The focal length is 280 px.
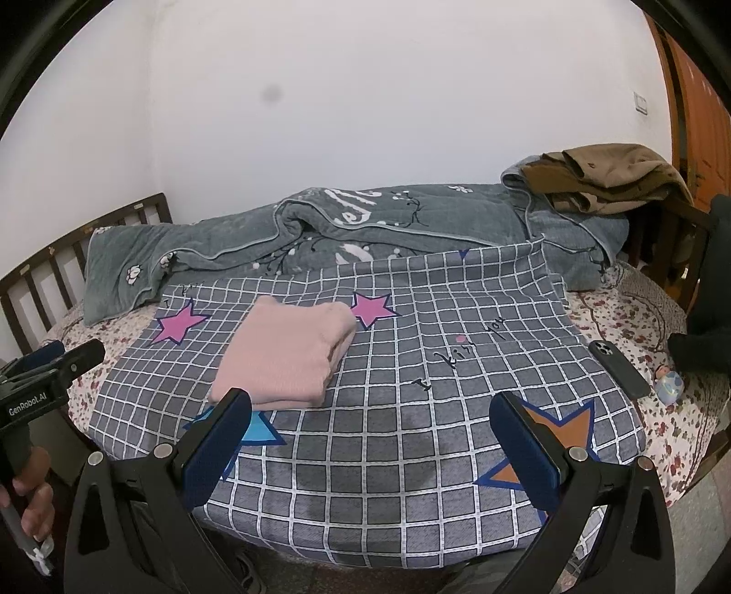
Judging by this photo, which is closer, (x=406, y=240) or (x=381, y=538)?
(x=381, y=538)

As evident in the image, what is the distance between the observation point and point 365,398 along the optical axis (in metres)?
0.36

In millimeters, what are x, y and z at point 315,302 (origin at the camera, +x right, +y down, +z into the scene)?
(-122, -21, 615)

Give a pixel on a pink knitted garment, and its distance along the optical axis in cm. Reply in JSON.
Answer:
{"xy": [286, 357], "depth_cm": 38.5}

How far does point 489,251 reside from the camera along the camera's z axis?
58.2 centimetres

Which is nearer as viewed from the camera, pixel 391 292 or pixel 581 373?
pixel 581 373

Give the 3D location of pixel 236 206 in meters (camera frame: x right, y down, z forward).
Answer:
(-0.579, -0.455, 1.062)

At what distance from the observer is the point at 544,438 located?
71 mm

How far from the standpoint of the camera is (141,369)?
43.1cm

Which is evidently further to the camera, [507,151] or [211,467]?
[507,151]

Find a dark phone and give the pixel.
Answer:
[619, 368]

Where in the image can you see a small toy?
(670,386)

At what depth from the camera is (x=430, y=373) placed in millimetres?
389

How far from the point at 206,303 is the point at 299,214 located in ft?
1.09

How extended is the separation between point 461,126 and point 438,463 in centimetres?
100.5

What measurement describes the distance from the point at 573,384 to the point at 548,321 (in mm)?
193

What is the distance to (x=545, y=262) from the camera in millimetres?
552

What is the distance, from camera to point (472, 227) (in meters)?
0.64

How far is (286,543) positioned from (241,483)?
0.310 feet

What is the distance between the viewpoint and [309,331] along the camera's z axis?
0.44m
